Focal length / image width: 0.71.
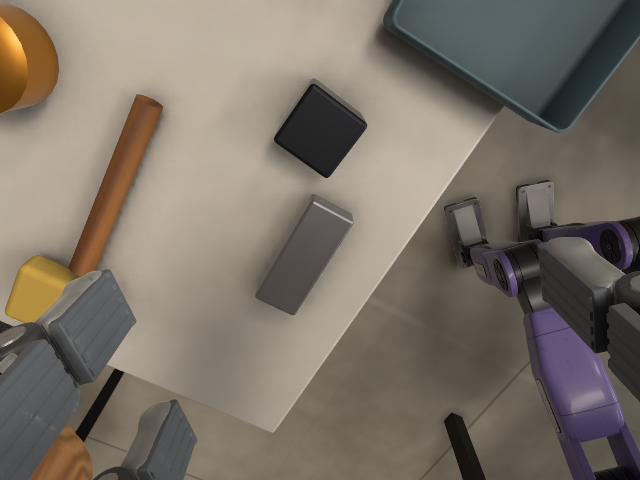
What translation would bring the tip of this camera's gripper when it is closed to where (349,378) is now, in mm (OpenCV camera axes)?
(94, 448, 1428)

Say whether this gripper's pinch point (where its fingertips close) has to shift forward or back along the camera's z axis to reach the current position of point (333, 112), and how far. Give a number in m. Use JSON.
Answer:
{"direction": "forward", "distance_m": 0.234}

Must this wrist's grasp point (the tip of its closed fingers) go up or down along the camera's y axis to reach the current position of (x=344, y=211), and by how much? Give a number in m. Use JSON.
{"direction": "up", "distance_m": 0.055}

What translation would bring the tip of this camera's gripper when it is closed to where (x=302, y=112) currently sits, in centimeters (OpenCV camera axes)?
(-2.1, -13.2, 23.4)

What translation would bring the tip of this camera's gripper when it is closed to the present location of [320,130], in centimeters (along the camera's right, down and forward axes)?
(-0.6, -11.8, 24.0)

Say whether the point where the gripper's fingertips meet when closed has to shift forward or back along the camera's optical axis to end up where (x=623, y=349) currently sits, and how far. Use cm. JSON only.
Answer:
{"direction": "back", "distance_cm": 4.7}

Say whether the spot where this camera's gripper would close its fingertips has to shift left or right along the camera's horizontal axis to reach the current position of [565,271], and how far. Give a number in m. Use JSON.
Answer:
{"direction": "right", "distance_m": 0.060}

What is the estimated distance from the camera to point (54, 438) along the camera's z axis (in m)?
0.106

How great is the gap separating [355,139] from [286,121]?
6.1cm

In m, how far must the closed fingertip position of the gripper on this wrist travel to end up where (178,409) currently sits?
0.067

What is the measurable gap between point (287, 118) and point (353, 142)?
0.060 m

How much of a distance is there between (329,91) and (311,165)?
6.8 cm

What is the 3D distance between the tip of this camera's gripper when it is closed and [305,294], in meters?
0.347

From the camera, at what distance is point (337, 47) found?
0.422 metres

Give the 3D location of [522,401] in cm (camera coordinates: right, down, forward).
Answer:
(71.2, 56.8, 162.4)

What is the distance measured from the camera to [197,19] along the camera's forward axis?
0.412m

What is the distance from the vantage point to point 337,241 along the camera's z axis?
472 mm

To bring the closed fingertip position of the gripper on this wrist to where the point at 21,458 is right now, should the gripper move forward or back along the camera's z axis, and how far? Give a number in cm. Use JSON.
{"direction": "back", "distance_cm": 5.5}

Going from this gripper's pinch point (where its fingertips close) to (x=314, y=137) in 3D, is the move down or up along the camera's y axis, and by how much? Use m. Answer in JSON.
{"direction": "up", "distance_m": 0.113}

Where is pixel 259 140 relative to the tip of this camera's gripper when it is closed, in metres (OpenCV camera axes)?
(-0.066, -0.123, 0.303)
